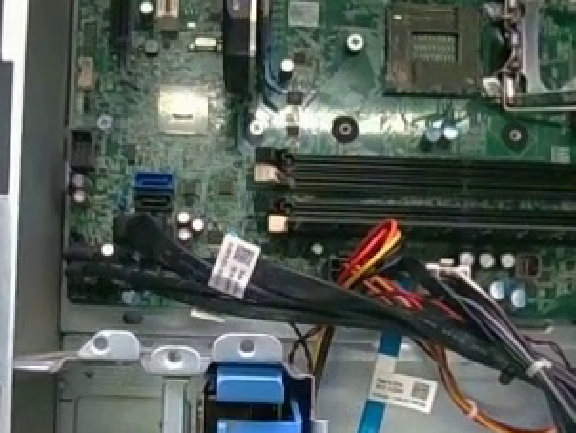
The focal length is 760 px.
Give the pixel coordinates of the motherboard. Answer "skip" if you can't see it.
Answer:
(391, 12)
